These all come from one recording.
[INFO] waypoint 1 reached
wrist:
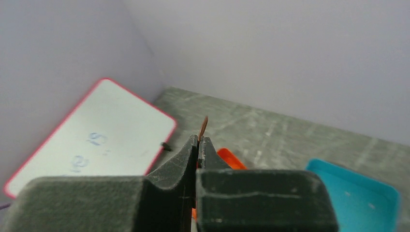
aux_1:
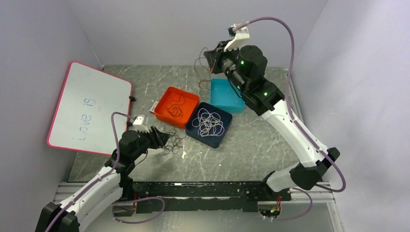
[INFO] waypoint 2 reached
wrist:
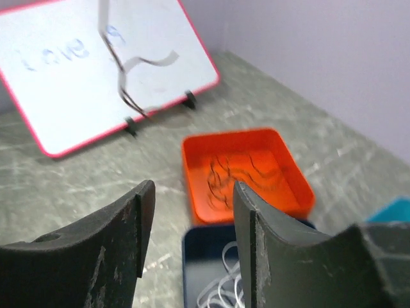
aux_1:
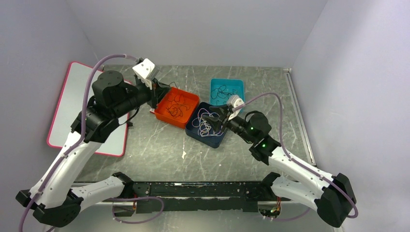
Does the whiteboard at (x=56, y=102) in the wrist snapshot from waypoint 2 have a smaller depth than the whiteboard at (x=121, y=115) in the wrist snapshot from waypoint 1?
Yes
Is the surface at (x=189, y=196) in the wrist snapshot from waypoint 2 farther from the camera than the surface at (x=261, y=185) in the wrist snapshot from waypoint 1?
Yes
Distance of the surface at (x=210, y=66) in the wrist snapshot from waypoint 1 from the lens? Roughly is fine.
~726 mm
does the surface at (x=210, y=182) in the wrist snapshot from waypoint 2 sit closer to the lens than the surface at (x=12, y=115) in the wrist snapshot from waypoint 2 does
Yes
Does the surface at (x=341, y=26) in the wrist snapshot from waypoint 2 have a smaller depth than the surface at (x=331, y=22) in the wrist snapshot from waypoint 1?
No
